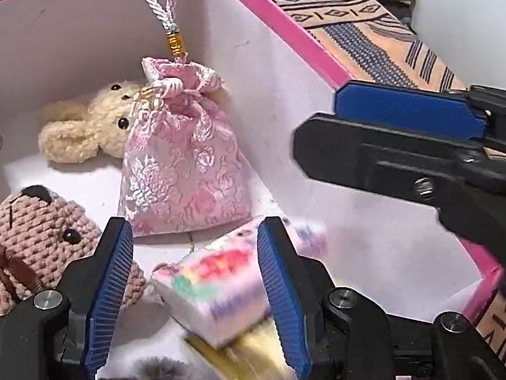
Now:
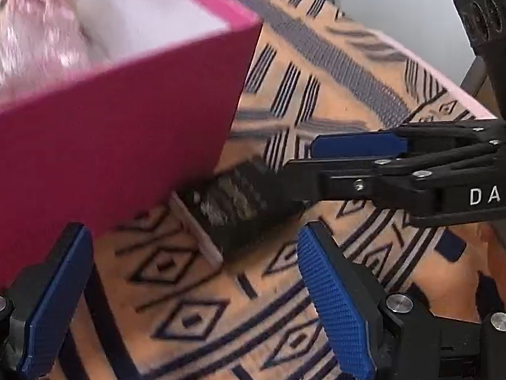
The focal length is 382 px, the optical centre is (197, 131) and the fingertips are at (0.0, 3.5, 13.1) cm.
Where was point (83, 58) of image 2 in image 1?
[240, 189]
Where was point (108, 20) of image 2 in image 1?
[256, 116]
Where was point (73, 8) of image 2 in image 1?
[229, 119]
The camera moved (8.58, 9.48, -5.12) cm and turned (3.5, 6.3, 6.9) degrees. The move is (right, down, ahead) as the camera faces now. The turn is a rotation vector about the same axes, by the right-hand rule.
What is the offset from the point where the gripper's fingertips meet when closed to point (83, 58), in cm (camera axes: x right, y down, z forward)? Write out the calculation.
Match in image 1: (240, 189)
Lens distortion: small
With the camera's turn undone = (240, 189) rotated by (-3.5, -6.3, -6.9) degrees = (206, 209)
Disparity in y = 209 − 58 = 151 px
Pixels from centre = 209 − 131 = 78 px
Depth = (focal length × move down − pixels from centre × move ahead) / disparity = (382 × 9.48 − 78 × (-5.12)) / 151 = (3621.36 − (-399.36)) / 151 = 4020.72 / 151 = 26.6 cm
Right of the camera ≈ -8.3 cm
Down from the camera ≈ -5.3 cm
From the fingertips = (right, down, depth) − fingertips = (-8.3, -5.3, 26.6) − (0.0, 3.5, 13.1) = (-8.3, -8.8, 13.5) cm
Between the fingers? no
